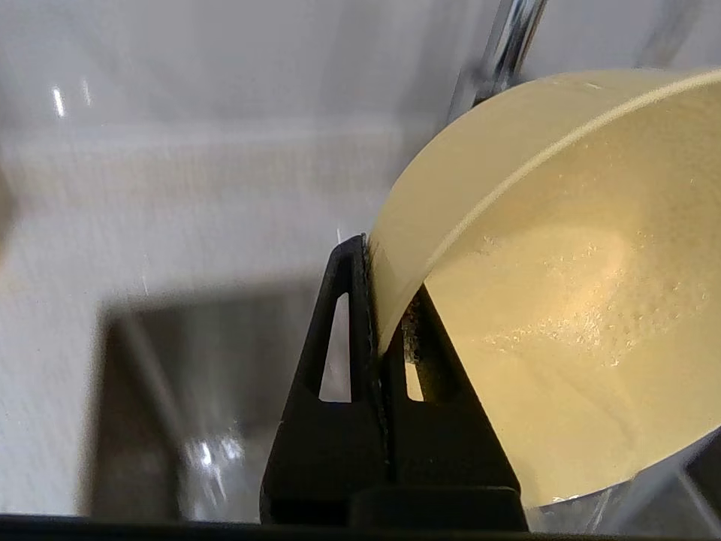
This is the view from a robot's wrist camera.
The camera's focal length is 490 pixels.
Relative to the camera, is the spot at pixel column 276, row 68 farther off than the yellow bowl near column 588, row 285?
Yes
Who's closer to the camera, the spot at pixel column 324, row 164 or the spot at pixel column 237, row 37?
Should be the spot at pixel column 237, row 37.
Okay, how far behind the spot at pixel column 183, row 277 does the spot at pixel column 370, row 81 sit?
It's 5.1 centimetres deeper.
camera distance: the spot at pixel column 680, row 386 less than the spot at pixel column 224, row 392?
Yes
